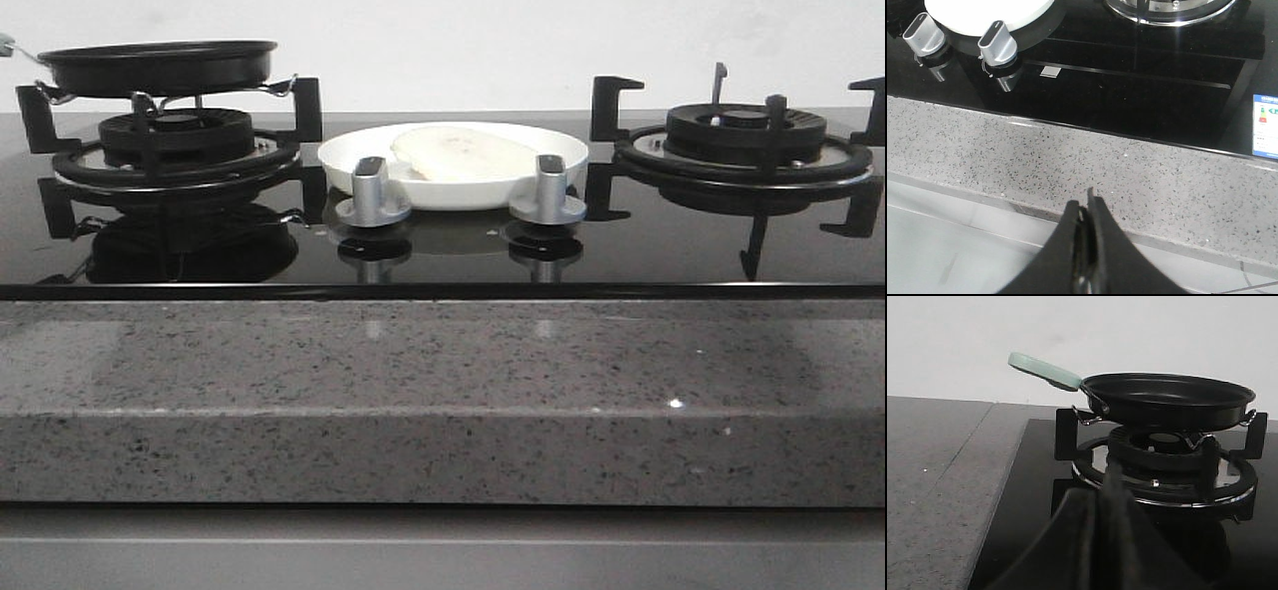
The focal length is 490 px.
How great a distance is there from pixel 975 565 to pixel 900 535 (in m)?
0.069

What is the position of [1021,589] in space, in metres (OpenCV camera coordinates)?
(-0.009, 0.022, 0.076)

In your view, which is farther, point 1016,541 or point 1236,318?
point 1236,318

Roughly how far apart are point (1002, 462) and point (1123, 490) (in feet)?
1.296

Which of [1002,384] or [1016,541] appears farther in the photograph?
[1002,384]

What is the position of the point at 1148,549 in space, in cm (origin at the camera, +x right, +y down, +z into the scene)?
(1.2, 2.0, 9.1)

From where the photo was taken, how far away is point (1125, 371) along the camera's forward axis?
2.422ft

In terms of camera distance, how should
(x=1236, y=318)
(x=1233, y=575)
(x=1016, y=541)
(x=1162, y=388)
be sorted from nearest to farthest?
(x=1233, y=575)
(x=1016, y=541)
(x=1162, y=388)
(x=1236, y=318)

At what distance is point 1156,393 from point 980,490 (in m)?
0.220

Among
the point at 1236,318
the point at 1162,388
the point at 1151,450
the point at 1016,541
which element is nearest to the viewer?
the point at 1016,541

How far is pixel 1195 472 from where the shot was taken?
432 mm

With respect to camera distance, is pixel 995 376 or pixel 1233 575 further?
pixel 995 376

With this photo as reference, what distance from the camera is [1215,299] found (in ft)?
2.300

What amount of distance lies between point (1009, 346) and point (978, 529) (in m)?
0.415

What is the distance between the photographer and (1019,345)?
28.49 inches

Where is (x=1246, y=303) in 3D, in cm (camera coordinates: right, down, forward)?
(24.3, -20.6, 70.3)

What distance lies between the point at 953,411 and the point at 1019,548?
1.299ft

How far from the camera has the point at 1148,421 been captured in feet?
1.313

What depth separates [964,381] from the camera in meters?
0.741

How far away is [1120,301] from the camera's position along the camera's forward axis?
70.3cm

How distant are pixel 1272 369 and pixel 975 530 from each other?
1.820 ft

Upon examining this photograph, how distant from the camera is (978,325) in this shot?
71.3cm

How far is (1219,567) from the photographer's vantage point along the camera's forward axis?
32.6 centimetres
